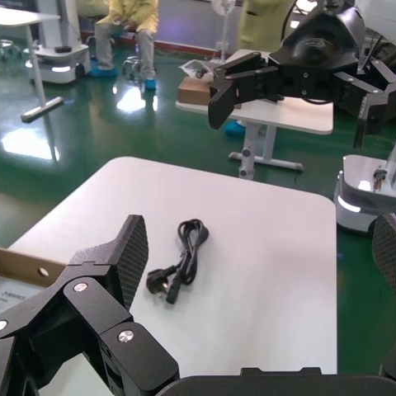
Quick one: depth of pixel (53, 219)?
75 centimetres.
which is nearer, pixel (208, 160) or pixel (231, 342)
Pixel (231, 342).
Does pixel (318, 126) lie farther from the camera than pixel (37, 158)? Yes or no?
No.
Who's closer to the camera, pixel (321, 260) or pixel (274, 157)?
Pixel (321, 260).
Say how far pixel (231, 342) is from pixel (208, 160).
197 centimetres.
